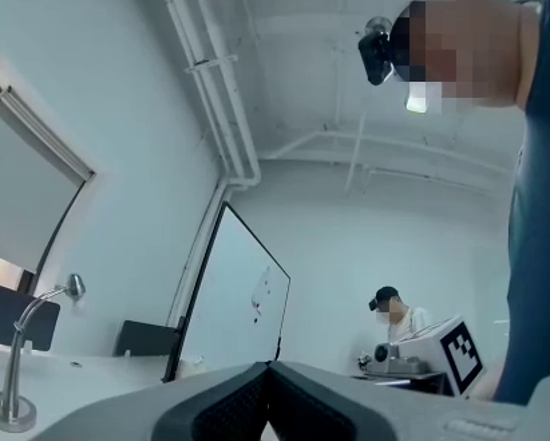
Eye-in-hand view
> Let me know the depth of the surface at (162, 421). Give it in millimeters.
41
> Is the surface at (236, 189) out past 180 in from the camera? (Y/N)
N
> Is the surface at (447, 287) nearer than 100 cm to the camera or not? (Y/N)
N
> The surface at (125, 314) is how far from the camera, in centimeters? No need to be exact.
109
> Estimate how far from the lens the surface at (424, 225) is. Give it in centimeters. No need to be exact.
220
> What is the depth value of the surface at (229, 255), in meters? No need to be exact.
1.00
